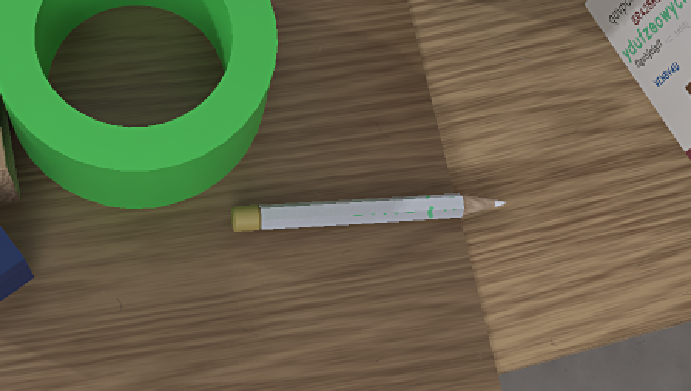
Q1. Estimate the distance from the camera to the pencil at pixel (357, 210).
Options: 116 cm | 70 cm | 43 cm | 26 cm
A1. 43 cm

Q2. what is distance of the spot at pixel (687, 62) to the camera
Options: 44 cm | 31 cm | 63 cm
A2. 44 cm

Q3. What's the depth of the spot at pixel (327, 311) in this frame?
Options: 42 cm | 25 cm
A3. 42 cm

